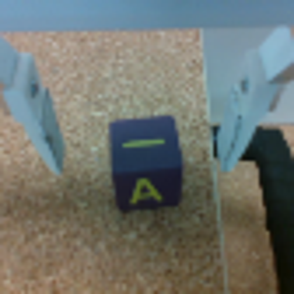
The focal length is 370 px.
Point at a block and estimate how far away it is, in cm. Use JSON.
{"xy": [145, 155], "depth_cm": 17.6}
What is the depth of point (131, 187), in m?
0.181
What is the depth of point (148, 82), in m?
0.269
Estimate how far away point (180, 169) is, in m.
0.174
